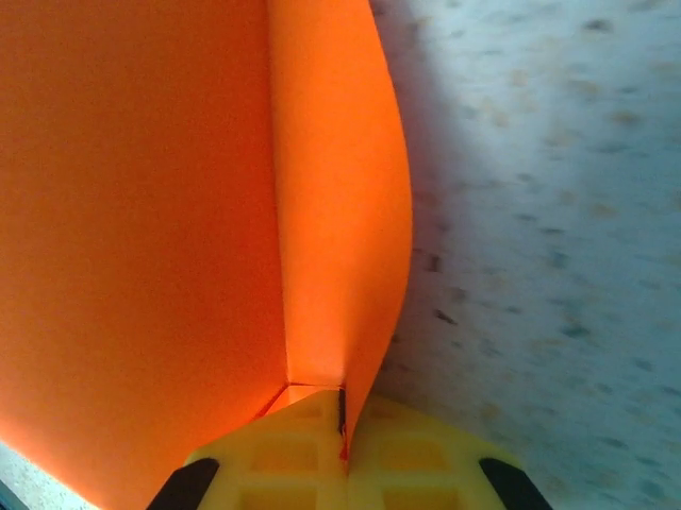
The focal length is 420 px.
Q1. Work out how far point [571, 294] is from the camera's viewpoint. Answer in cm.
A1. around 6.3 cm

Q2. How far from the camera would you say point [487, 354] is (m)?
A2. around 0.073 m

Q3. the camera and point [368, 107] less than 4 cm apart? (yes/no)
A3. no

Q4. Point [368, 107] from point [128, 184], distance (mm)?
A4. around 43 mm

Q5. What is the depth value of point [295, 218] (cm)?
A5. around 8.3 cm

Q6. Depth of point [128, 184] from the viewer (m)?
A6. around 0.072 m

